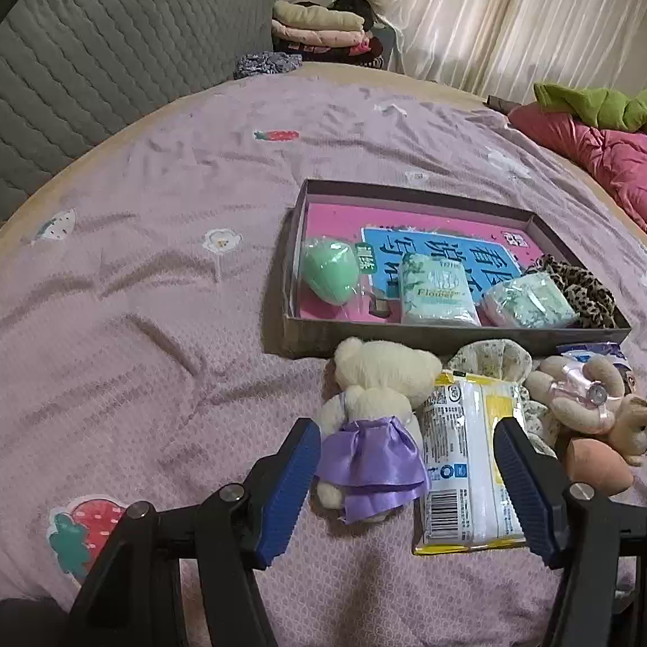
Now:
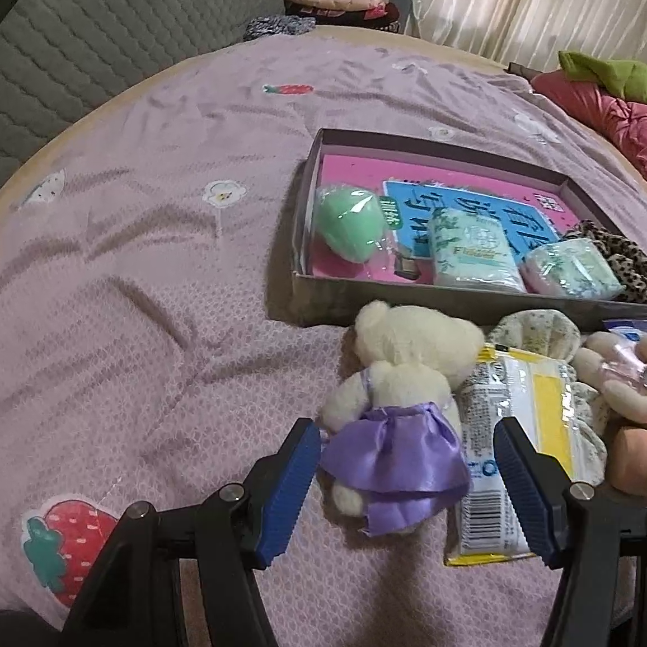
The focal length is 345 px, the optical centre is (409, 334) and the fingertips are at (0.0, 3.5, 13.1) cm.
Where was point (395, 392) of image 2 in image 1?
[366, 410]
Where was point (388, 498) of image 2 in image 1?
[360, 492]
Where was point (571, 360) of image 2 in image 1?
[524, 382]
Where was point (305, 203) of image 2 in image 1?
[292, 252]
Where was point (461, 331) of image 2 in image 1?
[422, 361]
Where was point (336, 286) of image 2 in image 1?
[319, 326]
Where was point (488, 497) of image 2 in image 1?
[445, 495]
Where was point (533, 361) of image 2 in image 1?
[486, 384]
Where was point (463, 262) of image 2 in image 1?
[425, 303]
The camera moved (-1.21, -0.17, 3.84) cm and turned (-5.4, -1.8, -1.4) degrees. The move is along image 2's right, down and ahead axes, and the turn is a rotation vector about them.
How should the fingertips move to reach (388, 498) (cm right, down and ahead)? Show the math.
In image 1: (360, 492)
Lens distortion: large, but it mostly cancels out here
Corrected for the turn = (360, 492) rotated by (5.4, 1.8, 1.4) degrees = (369, 453)
Disparity in y = 453 - 498 = -45 px
Pixels from centre = 453 - 334 = 119 px
Depth = (focal length × move down - pixels from centre × move ahead) / disparity = (345 × (-0.17) - 119 × 3.84) / (-45) = (-58.65 - 456.96) / (-45) = -515.61 / (-45) = 11.5 cm
Right of the camera ≈ -0.8 cm
Down from the camera ≈ 6.0 cm
From the fingertips = (right, down, depth) - fingertips = (-0.8, 6.0, 11.5) - (0.0, 3.5, 13.1) = (-0.8, 2.5, -1.6) cm
Would closing now pinch that exact spot? no
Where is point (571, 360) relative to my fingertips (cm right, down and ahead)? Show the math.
In image 1: (524, 382)
Lens distortion: too large to triangulate
Estimated depth ≈ 20.4 cm
Right of the camera ≈ 10.4 cm
Down from the camera ≈ 1.7 cm
From the fingertips = (right, down, depth) - fingertips = (10.4, 1.7, 20.4) - (0.0, 3.5, 13.1) = (10.4, -1.8, 7.3) cm
Would closing now pinch that exact spot? no
